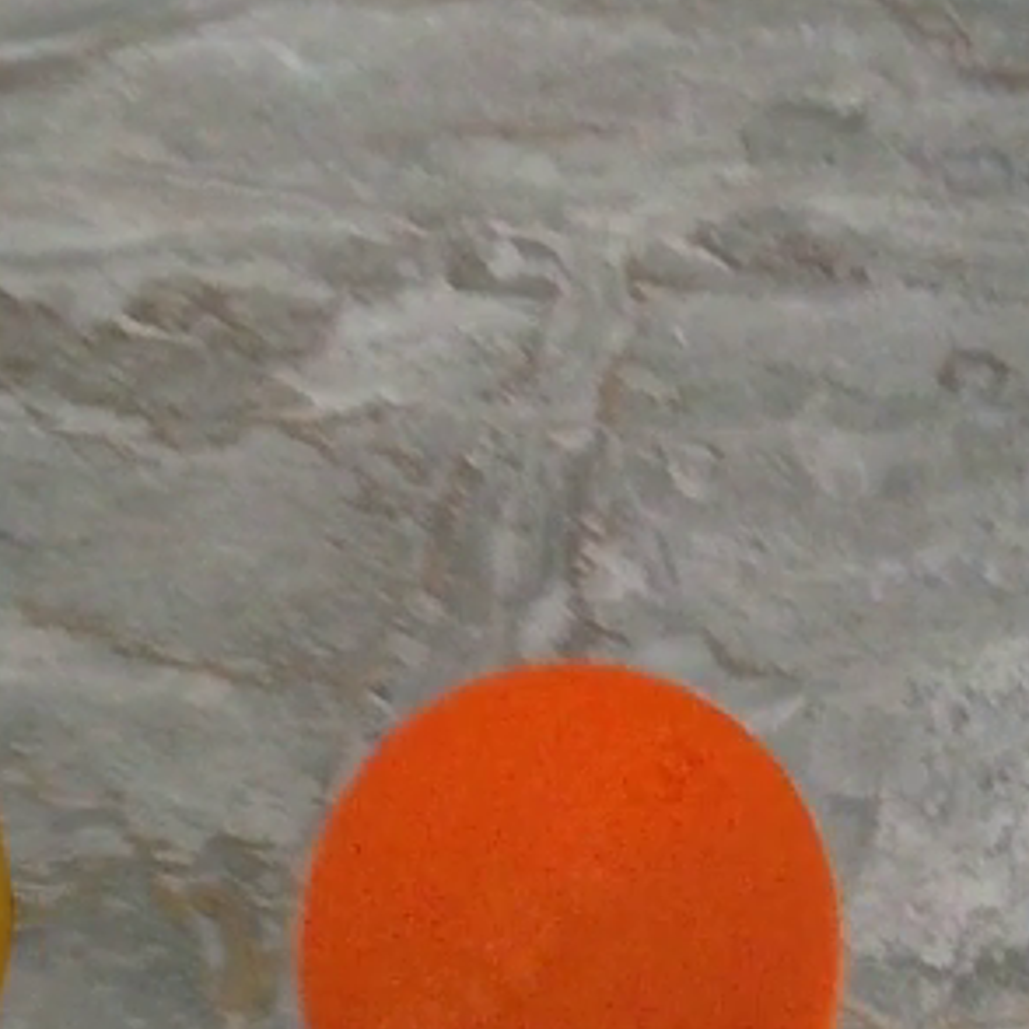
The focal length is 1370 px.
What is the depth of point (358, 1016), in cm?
11.4
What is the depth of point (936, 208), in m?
0.311
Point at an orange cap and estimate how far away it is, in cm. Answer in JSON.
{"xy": [572, 925], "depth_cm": 11.8}
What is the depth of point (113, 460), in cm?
29.1
